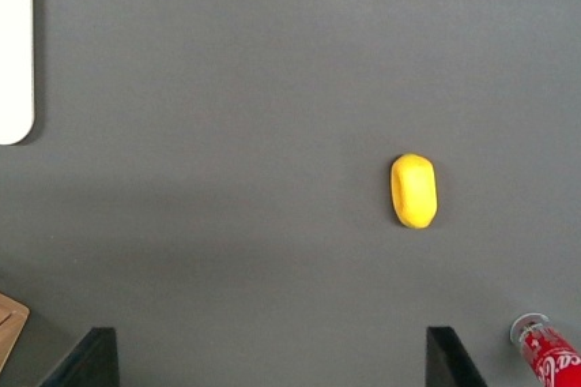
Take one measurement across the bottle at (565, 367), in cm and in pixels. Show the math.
True size ≈ 4.7 cm
Edge pixels: (544, 385), (580, 356)
Size in the image = sqrt((580 - 544)^2 + (385 - 356)^2) = 46 px
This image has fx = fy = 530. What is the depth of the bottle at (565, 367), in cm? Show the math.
Distance = focal length * true size / size in the image = 530 * 4.7 / 46 = 54.2 cm
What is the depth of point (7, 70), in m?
0.570
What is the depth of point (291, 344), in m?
0.636
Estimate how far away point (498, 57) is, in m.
0.569
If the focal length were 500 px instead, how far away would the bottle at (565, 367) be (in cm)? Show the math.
Distance = focal length * true size / size in the image = 500 * 4.7 / 46 = 51.1 cm
